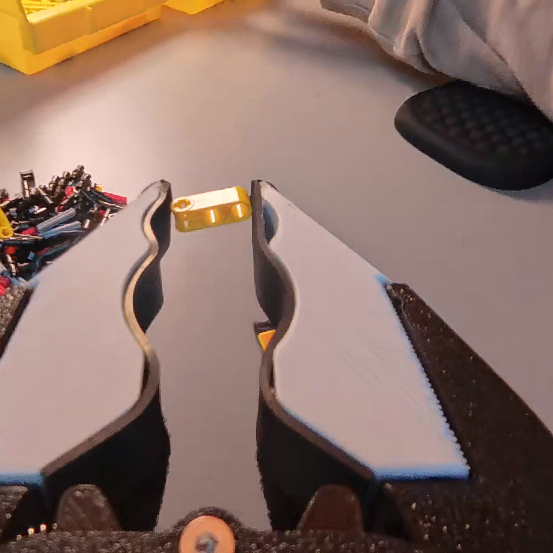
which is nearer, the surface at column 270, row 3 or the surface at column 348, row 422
surface at column 348, row 422

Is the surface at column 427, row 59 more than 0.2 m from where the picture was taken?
yep

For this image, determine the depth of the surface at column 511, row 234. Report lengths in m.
0.350

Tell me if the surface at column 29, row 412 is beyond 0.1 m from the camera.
nope

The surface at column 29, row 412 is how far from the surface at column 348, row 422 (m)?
0.046

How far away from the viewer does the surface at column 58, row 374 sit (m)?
0.074

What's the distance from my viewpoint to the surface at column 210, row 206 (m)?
0.131

